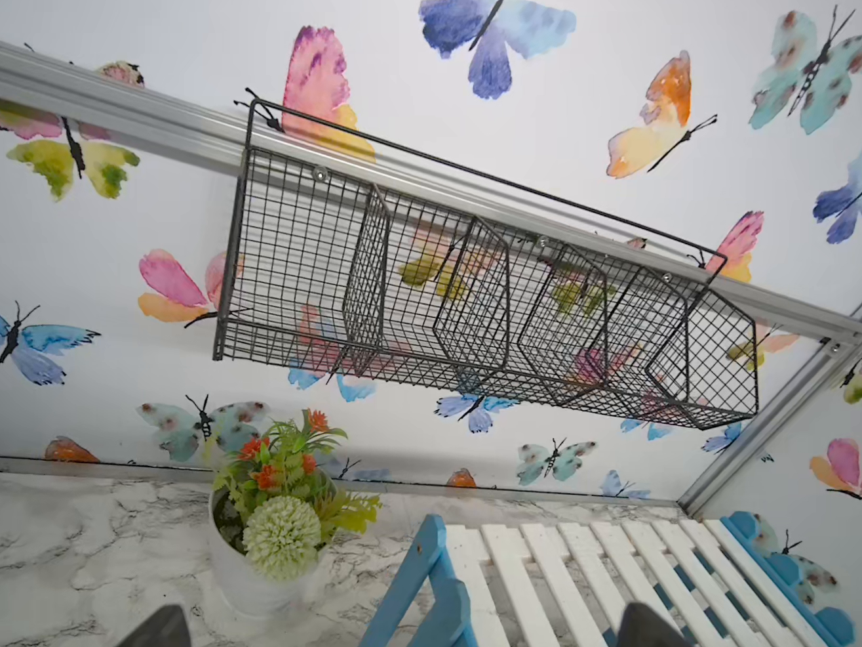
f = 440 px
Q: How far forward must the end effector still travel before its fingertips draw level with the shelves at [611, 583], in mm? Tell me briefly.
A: 131 millimeters more.
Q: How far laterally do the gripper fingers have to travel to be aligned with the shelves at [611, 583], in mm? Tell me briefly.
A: Roughly 137 millimeters to the right for the shelves at [611, 583].
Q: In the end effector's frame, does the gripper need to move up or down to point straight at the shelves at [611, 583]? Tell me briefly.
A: Move down.
